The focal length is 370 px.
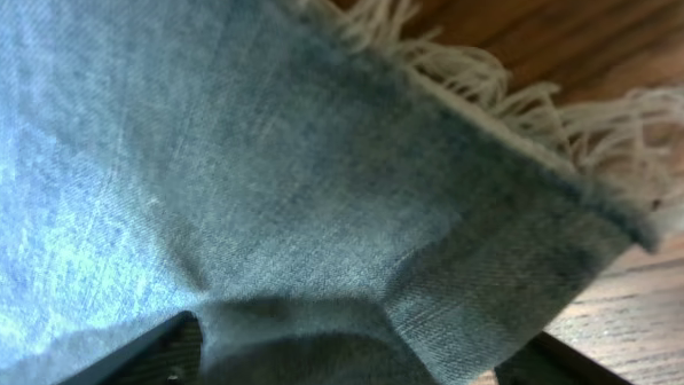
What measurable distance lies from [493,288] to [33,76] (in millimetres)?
101

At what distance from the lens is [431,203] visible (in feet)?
0.231

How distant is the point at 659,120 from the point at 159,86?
0.293 feet

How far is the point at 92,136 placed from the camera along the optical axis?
8.0 centimetres

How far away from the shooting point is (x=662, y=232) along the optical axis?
0.072 meters

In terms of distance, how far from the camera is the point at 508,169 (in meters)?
0.063

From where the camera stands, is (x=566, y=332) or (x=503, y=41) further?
(x=566, y=332)

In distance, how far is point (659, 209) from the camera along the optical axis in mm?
70

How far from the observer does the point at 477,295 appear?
0.073 m

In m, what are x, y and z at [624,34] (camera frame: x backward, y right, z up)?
(-0.056, 0.044, 0.024)

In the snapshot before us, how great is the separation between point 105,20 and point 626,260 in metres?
0.112

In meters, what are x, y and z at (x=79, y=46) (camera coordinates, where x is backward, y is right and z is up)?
(-0.070, -0.049, 0.027)

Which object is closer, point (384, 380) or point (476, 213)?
point (476, 213)

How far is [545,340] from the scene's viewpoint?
0.074 m

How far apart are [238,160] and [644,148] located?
75 millimetres

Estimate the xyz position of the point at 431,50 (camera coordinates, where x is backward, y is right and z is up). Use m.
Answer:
(-0.062, 0.015, 0.023)

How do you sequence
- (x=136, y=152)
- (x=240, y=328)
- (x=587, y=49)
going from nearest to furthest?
(x=587, y=49) < (x=136, y=152) < (x=240, y=328)

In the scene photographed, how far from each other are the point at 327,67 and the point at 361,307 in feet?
0.183

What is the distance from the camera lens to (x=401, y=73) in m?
0.061

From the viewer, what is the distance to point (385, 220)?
7.6cm

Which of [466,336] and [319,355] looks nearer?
[466,336]

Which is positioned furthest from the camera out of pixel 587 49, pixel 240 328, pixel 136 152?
pixel 240 328

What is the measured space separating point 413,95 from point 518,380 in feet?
0.220
